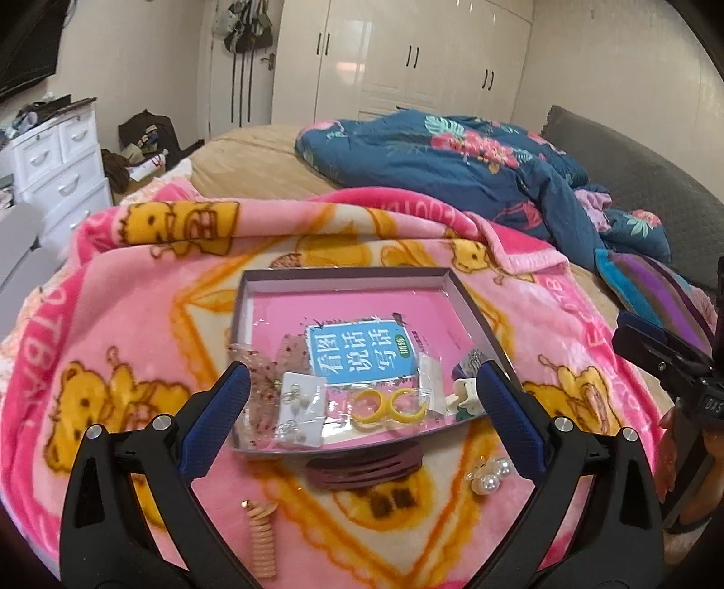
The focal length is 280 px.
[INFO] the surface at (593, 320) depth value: 397 mm
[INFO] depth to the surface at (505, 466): 199 mm
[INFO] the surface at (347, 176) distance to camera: 645 mm
